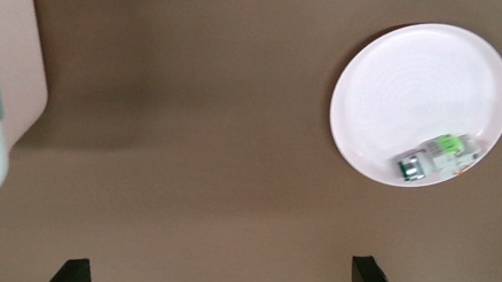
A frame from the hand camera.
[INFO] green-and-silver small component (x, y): <438, 155>
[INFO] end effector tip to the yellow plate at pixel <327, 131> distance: Not in this picture.
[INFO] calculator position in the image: Not in view.
